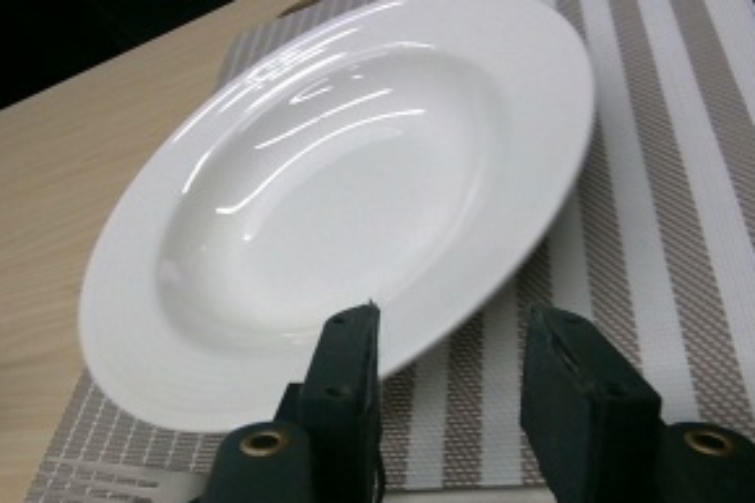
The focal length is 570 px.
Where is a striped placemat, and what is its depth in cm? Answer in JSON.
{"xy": [709, 254], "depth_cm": 16.2}
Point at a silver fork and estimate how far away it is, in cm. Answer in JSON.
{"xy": [118, 493], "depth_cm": 20.8}
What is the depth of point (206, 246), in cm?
25.3
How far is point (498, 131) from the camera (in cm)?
19.9
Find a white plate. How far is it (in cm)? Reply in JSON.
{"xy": [360, 181], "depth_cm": 24.7}
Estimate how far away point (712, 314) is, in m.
0.15
